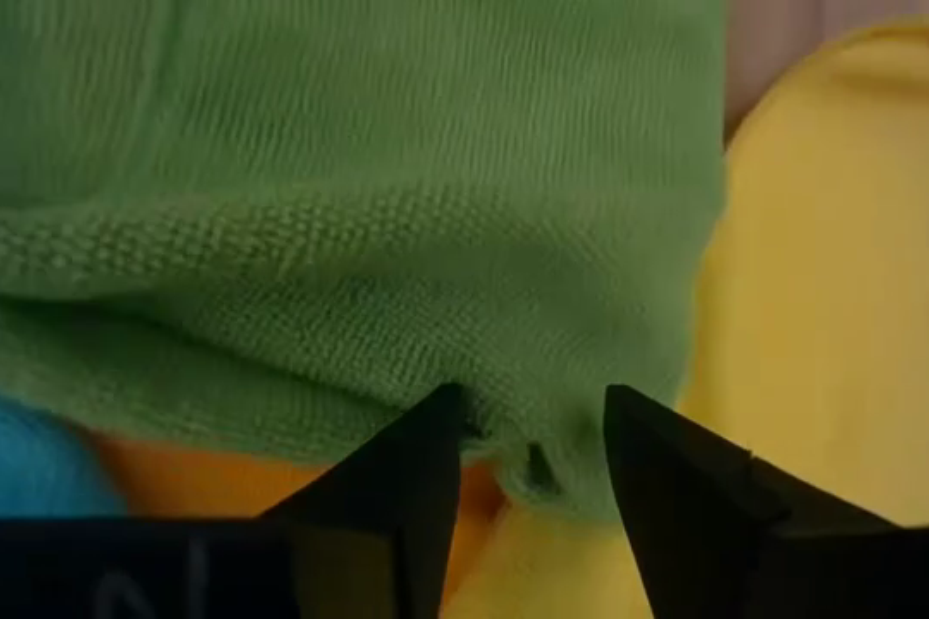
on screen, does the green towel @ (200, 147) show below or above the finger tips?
Above
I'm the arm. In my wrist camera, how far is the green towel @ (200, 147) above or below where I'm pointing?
Up: 4.9 centimetres
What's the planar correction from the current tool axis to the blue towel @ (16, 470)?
Left: 9.2 centimetres / down: 0.2 centimetres
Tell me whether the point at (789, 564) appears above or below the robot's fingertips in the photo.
Below
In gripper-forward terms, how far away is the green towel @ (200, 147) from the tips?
1.8 centimetres
